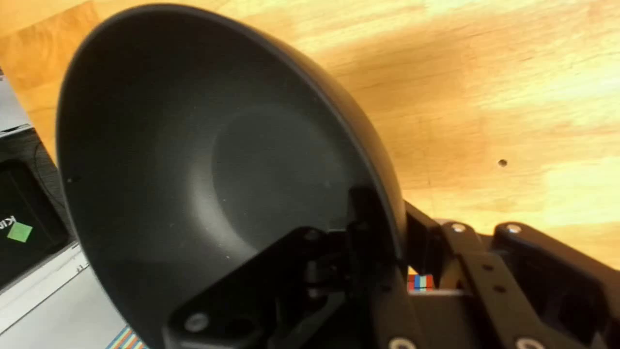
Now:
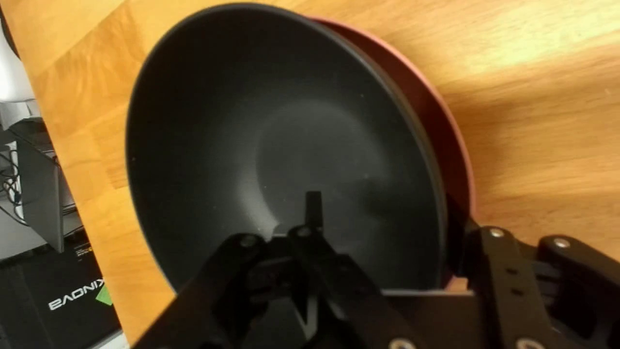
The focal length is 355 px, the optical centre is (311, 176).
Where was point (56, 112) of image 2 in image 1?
[19, 69]
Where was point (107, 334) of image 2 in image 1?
[26, 268]
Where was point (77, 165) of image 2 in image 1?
[42, 110]
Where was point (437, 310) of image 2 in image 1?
on the gripper
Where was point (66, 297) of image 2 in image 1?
out of view
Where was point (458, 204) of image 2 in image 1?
on the gripper
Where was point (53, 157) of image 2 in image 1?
out of view
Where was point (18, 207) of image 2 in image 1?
out of view
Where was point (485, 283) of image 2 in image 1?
on the gripper
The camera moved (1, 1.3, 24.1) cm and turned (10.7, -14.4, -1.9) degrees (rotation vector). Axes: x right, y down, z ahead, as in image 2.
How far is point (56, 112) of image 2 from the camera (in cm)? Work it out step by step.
In image 1: (19, 69)
Lens distortion: small
With the camera's turn undone = (19, 69) rotated by (-10.7, 14.4, 1.9) degrees = (154, 142)
Disparity in x = 154 − 56 = 98 px
Pixels from centre = 154 − 311 = -157 px
Depth = (focal length × move right − pixels from centre × move ahead) ÷ disparity = (355 × 1 − (-157) × 24.1) ÷ 98 = (355 − (-3783.7)) ÷ 98 = 4138.7 ÷ 98 = 42.2 cm
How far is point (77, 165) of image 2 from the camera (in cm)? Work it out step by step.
In image 1: (42, 110)
Lens distortion: small
With the camera's turn undone = (42, 110) rotated by (-10.7, 14.4, 1.9) degrees = (166, 175)
Disparity in x = 166 − 77 = 89 px
Pixels from centre = 166 − 311 = -145 px
Depth = (focal length × move right − pixels from centre × move ahead) ÷ disparity = (355 × 1 − (-145) × 24.1) ÷ 89 = (355 − (-3494.5)) ÷ 89 = 3849.5 ÷ 89 = 43.3 cm
